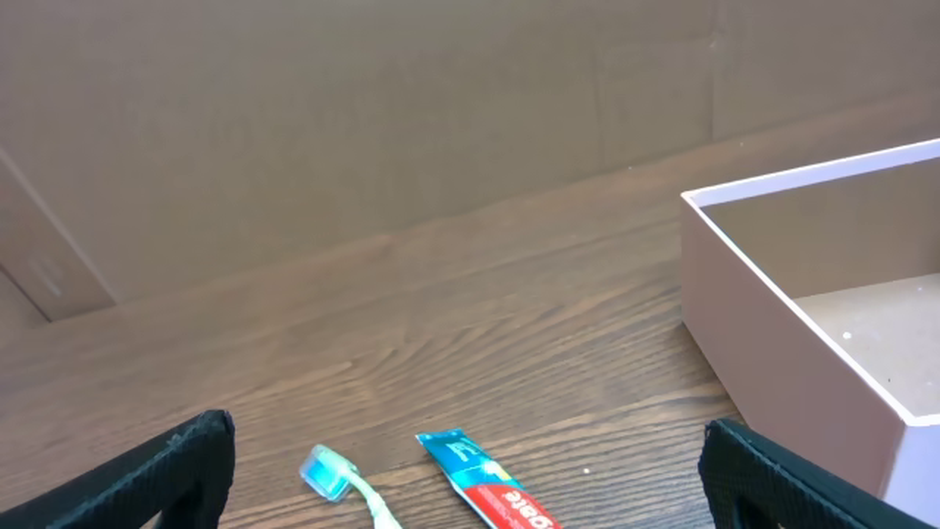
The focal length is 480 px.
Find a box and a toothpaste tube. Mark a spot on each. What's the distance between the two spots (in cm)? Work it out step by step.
Box: at (811, 240), depth ≈ 31.0 cm
Toothpaste tube: at (497, 497), depth ≈ 24.5 cm
Gap in the image plane ≈ 25.0 cm
Depth gap = 31.0 − 24.5 = 6.5 cm
Total distance = √(gap in the image plane² + depth gap²) = √(25.0² + 6.5²) = 25.8 cm
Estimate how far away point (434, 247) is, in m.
0.54
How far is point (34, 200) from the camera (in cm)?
52.5
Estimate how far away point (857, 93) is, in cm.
60.5
